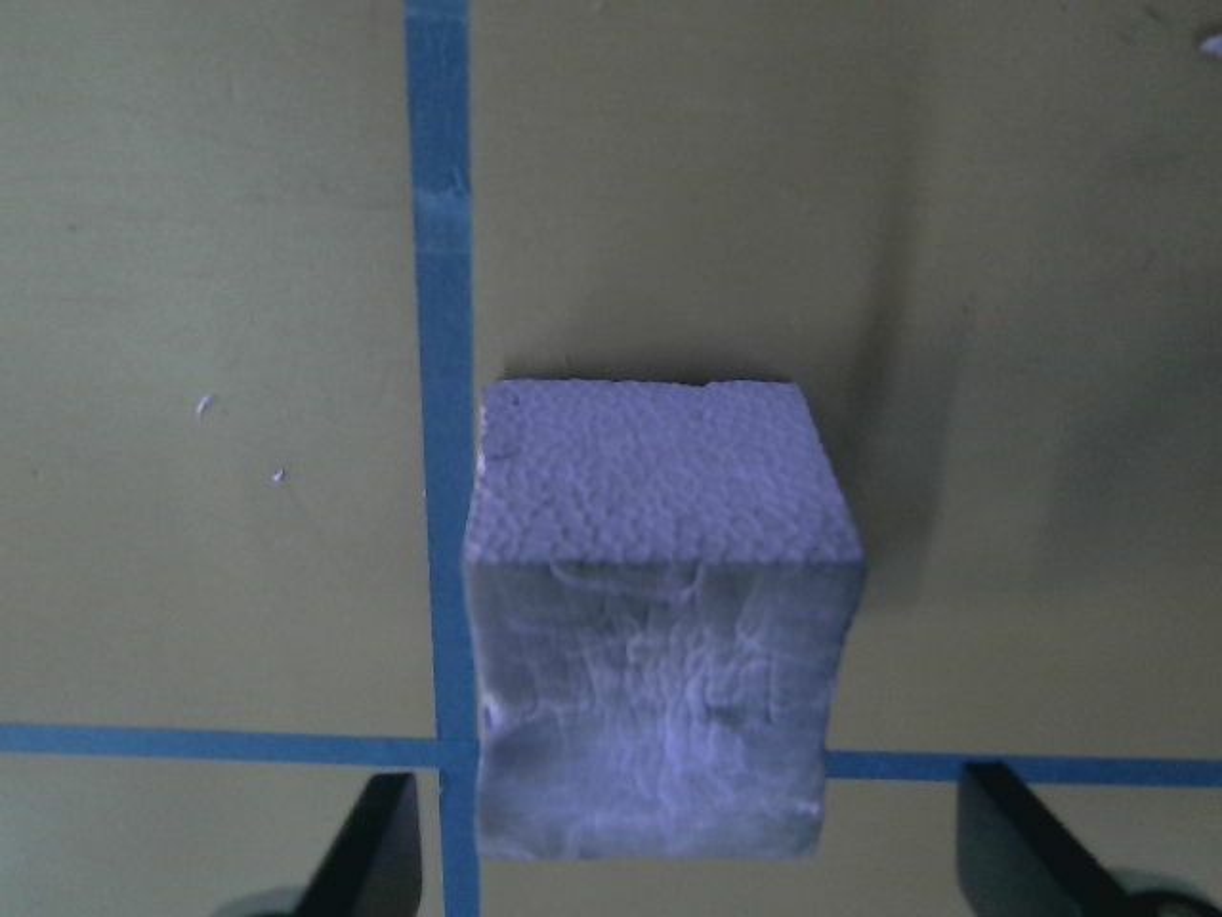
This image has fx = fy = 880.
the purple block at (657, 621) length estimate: 3.2 inches.
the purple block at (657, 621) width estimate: 2.2 inches.
